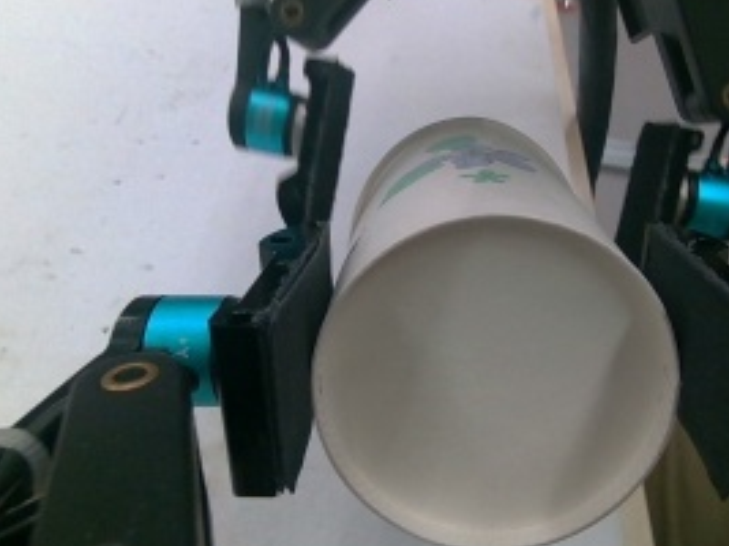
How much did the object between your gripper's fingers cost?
Can't tell from the photo.
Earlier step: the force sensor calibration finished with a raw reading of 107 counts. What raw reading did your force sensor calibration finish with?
The force sensor calibration finished with a raw reading of 107 counts.
What distance separates the cup at (498, 394) from the camera (millimeters)?
It's roughly 85 millimeters from the lens.
How far is the cup at (498, 394) from pixel (506, 178) (millimeters)?
approx 33 millimeters
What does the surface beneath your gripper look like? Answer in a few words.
A whitish surface with small marks.
Quick one: depth of pixel (506, 178) (millimeters)?
It's about 92 millimeters away.
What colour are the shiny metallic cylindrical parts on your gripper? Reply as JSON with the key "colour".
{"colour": "blue"}
